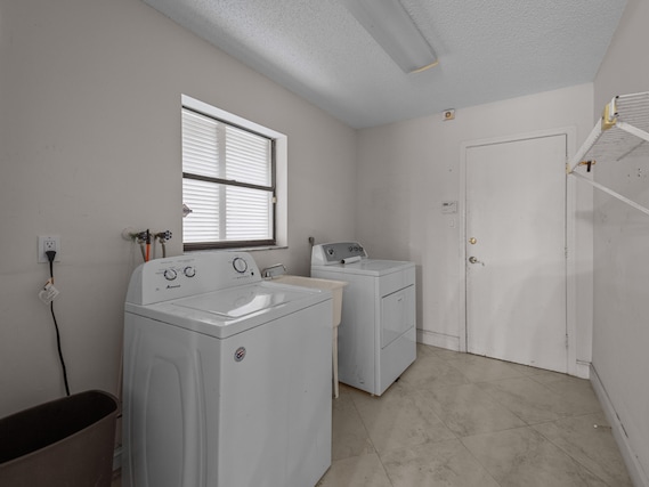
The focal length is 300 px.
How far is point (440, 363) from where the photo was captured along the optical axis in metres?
2.74

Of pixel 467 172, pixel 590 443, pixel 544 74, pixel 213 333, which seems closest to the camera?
pixel 213 333

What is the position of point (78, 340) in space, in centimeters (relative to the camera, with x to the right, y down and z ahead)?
(-114, 45, 147)

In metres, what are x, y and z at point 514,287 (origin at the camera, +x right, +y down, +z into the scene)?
(1.72, 0.40, 2.67)

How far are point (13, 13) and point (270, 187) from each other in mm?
1642

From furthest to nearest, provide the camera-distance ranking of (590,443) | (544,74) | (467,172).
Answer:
(467,172)
(544,74)
(590,443)

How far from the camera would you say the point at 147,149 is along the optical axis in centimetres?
169

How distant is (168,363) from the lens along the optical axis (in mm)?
1197

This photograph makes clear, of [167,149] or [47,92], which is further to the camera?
[167,149]

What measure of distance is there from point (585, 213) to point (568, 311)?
0.81 meters

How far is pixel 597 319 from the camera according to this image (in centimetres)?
221

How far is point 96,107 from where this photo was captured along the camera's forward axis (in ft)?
4.92

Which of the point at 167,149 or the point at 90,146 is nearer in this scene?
the point at 90,146

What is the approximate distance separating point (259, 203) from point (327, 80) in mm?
1126

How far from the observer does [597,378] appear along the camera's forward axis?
85.3 inches

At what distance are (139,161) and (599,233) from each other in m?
3.02

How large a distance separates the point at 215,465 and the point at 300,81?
2479 mm

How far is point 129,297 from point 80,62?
110 cm

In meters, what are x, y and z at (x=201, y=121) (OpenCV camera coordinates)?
(-0.84, -0.84, 2.13)

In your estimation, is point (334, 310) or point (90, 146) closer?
point (90, 146)

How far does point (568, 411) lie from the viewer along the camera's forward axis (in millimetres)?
1990

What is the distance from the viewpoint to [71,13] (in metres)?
1.42

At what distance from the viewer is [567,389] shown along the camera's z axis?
226cm
